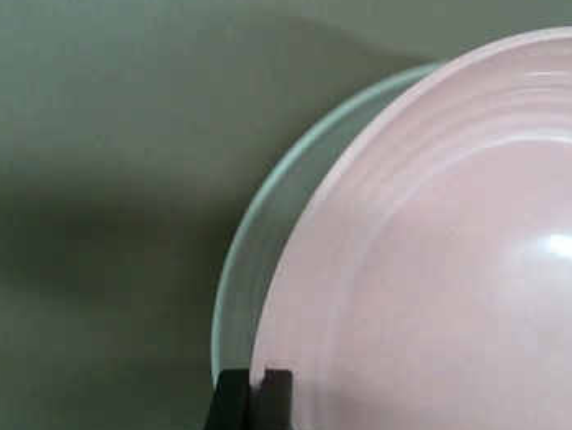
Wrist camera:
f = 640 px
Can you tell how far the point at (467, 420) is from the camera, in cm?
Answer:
18.2
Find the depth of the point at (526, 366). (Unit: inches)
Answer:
7.3
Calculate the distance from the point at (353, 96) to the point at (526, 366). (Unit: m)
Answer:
0.111
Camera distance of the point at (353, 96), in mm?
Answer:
235
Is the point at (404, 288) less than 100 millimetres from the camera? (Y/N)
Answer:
N
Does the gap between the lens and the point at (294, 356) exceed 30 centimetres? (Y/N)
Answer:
N
